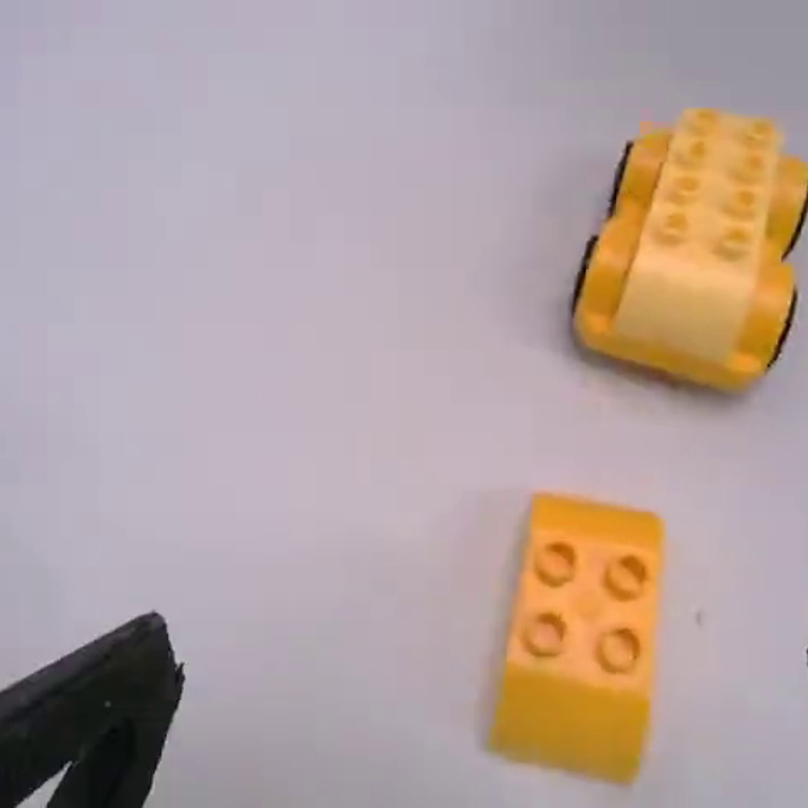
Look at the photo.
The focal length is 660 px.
the four-stud yellow roof block at (573,707) distance from fingertips: 5.4 centimeters
tool-frame planar gripper move to the yellow car at (685,285): right 5.0 centimeters / up 2.6 centimeters
